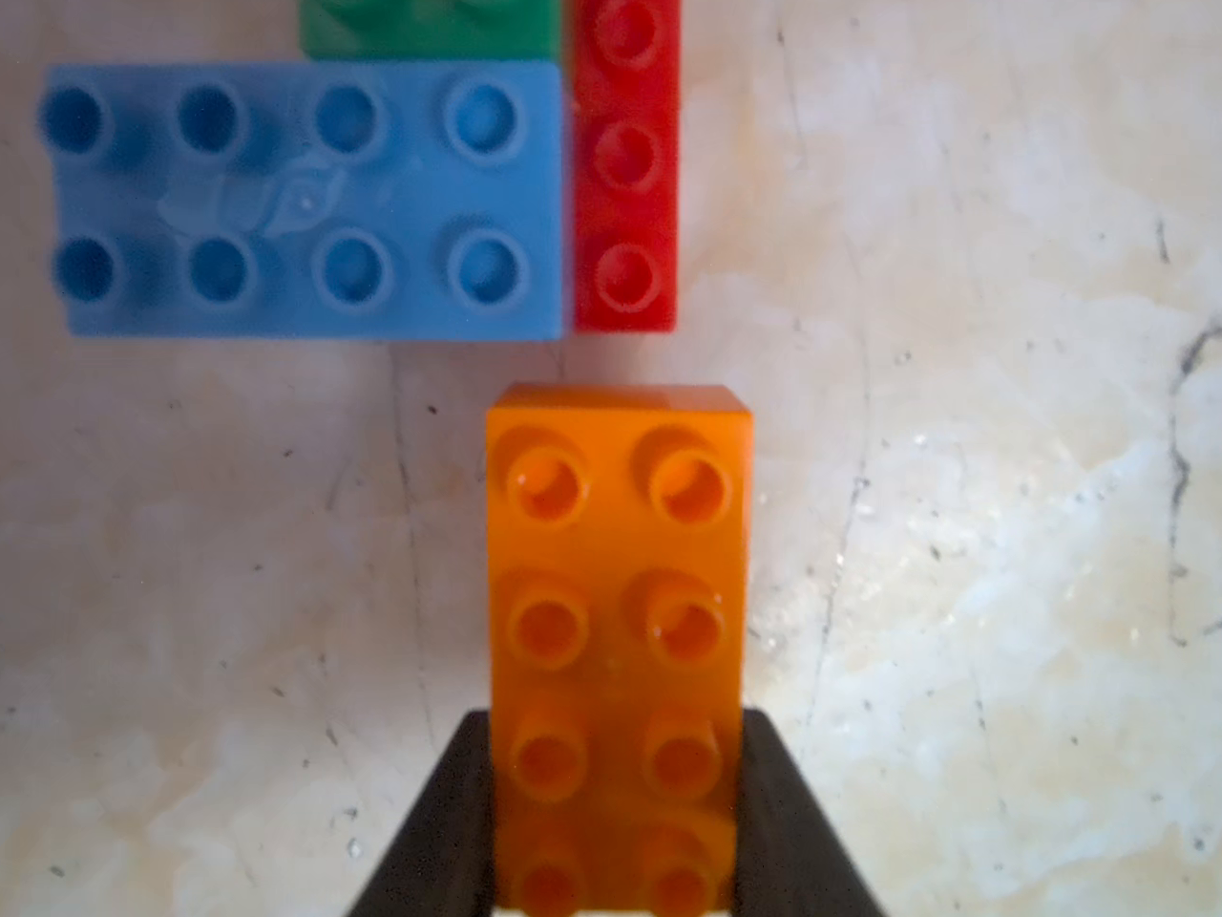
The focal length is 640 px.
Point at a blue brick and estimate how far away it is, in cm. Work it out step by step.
Location: (329, 198)
Endpoints: (57, 200), (563, 200)
Size in pixels = 563 - 57 = 506 px
Actual size ≈ 6.1 cm
Distance from the camera = focal length · actual size / size in pixels = 640 · 6.1 / 506 = 7.7 cm
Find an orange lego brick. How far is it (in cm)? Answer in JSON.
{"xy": [616, 469], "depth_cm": 7.4}
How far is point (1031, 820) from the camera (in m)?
0.127
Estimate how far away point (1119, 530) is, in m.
0.120
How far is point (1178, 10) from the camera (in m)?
0.110
